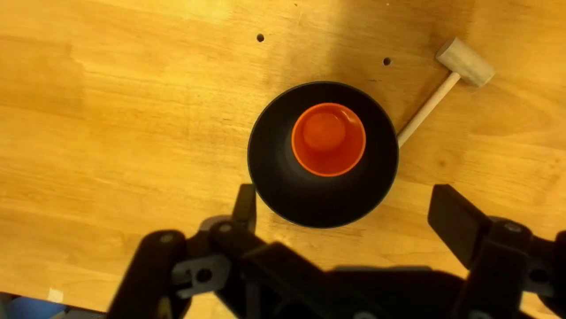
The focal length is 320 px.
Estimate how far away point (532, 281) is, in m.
0.113
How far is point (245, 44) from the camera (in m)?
0.411
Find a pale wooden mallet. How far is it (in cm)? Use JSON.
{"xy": [466, 61], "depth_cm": 36.9}
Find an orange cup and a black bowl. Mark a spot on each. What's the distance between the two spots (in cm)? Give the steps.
Orange cup: at (324, 133), depth ≈ 42.7 cm
Black bowl: at (309, 200), depth ≈ 43.0 cm
Gap in the image plane ≈ 9.1 cm
Depth gap = 43.0 - 42.7 = 0.3 cm
Distance = √(gap in the image plane² + depth gap²) = √(9.1² + 0.3²) = 9.1 cm
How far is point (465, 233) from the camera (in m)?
0.130
